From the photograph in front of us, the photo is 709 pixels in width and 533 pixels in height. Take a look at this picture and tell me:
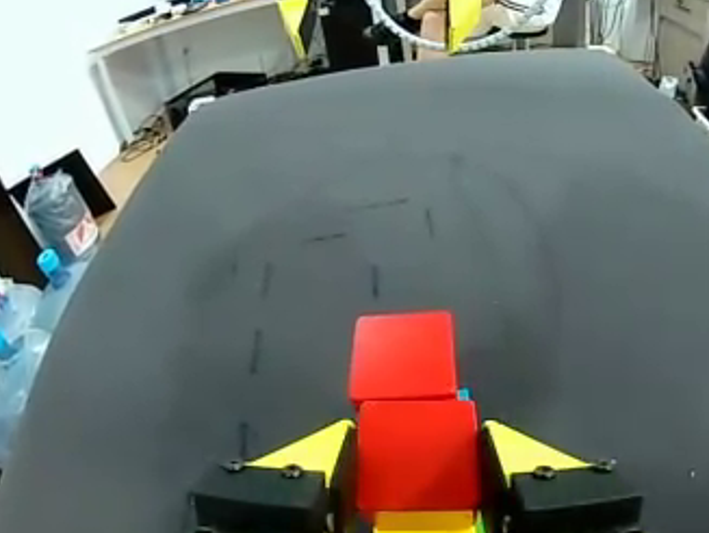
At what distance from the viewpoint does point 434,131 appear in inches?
18.65

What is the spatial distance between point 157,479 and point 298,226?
236 mm

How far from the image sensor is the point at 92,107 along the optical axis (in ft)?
7.574

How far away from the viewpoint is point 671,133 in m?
0.399

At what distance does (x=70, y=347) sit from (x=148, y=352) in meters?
0.095

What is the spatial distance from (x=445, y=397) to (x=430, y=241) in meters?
0.236

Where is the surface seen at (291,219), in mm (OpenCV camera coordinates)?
(-56, -41, 403)

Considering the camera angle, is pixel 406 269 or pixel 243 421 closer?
pixel 243 421

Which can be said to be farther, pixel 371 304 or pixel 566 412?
pixel 371 304

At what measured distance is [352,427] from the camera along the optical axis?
110 millimetres

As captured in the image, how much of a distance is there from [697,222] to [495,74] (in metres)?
0.362

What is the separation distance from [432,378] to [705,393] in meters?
0.202

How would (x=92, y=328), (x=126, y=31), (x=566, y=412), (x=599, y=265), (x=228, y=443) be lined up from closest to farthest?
(x=566, y=412) → (x=228, y=443) → (x=599, y=265) → (x=92, y=328) → (x=126, y=31)

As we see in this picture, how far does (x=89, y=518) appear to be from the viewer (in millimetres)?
223

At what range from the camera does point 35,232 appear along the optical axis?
1.649 m

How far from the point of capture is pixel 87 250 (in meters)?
1.822

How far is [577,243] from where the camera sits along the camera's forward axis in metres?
0.312

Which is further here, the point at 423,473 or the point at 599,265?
the point at 599,265

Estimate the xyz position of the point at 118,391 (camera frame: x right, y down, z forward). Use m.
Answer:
(-0.176, 0.091, 0.296)

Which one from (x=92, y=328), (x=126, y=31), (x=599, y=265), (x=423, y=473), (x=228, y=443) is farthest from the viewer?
(x=126, y=31)

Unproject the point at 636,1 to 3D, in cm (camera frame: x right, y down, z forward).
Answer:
(146.6, -144.3, 179.9)

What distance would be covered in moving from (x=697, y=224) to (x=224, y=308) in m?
0.387

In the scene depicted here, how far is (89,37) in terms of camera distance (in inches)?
84.71
